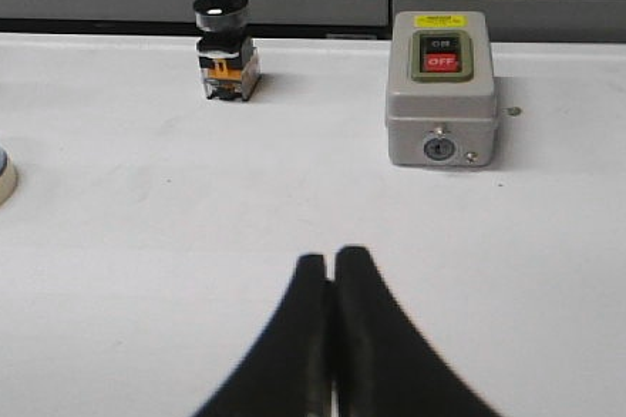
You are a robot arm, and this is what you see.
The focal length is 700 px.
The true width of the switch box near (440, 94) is 0.055 m.
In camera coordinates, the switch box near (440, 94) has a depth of 0.362 m.
